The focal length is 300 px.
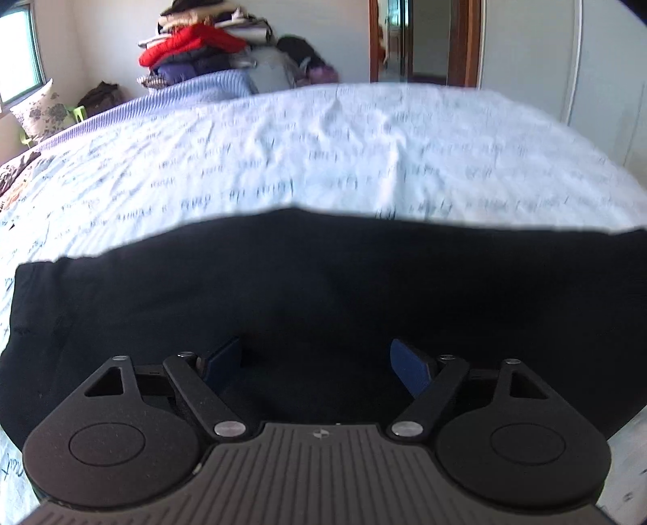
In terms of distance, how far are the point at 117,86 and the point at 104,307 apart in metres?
3.038

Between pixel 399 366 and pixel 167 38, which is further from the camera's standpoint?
pixel 167 38

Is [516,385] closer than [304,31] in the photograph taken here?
Yes

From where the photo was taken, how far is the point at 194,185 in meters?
0.306

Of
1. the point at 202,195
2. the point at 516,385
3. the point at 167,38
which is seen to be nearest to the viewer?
the point at 516,385

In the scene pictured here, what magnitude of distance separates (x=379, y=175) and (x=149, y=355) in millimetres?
256

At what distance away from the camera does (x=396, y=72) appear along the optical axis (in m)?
3.434

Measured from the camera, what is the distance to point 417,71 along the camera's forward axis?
333.7 centimetres

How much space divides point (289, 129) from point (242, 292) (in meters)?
0.313

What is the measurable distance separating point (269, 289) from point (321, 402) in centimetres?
7.6

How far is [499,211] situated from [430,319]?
160 mm

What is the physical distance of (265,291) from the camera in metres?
0.179

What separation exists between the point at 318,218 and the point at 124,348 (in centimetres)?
15.7

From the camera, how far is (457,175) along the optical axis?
0.945 ft

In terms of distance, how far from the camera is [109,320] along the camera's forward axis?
0.172 meters

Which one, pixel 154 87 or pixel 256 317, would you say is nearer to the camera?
pixel 256 317

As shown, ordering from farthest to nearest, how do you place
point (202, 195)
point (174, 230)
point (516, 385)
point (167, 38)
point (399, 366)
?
1. point (167, 38)
2. point (202, 195)
3. point (174, 230)
4. point (399, 366)
5. point (516, 385)

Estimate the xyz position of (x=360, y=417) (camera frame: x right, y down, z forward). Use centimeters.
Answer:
(1.8, 6.5, 12.2)

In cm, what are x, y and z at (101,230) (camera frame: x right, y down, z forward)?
(-23.7, -4.3, 26.5)

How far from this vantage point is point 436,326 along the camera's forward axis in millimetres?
152

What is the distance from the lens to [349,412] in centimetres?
12.5

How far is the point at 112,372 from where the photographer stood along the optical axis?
0.075 metres

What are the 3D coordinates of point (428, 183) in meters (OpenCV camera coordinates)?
(0.108, -0.086, 0.277)
